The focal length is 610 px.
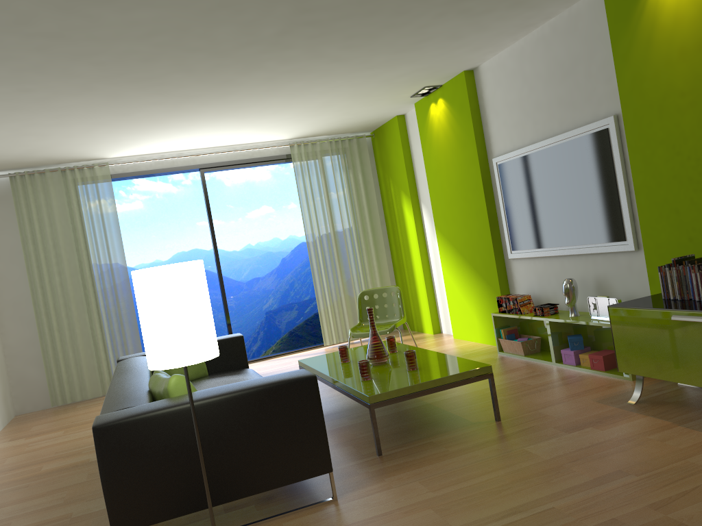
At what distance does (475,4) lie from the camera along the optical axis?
4.02 m

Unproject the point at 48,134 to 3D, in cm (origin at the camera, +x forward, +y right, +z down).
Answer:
(541, -269, -114)

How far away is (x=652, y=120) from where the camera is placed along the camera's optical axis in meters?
3.75

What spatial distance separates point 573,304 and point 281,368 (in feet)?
10.9

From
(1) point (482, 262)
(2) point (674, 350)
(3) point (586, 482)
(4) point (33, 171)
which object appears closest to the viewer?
(3) point (586, 482)

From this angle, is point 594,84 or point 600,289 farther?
point 600,289

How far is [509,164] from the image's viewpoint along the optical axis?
5.35 meters

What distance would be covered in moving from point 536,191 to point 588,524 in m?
3.24

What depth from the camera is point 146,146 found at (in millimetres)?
6572

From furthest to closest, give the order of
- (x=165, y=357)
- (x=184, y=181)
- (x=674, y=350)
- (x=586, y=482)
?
(x=184, y=181)
(x=674, y=350)
(x=586, y=482)
(x=165, y=357)

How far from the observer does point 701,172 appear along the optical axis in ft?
11.5

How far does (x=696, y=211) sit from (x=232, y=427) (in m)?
2.89

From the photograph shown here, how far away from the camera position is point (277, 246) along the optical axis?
1368 centimetres

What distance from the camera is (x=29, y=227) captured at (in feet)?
21.6

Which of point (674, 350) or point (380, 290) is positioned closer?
point (674, 350)

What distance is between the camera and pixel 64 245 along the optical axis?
668 centimetres

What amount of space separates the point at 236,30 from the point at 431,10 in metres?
1.28

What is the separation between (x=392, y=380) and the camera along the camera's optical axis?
12.2ft

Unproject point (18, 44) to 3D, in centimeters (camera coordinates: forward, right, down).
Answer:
(342, -187, -123)

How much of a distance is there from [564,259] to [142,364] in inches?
132

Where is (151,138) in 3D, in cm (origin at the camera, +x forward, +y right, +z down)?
(621, -203, -128)

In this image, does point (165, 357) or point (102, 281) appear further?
point (102, 281)

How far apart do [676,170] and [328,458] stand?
2.65 m
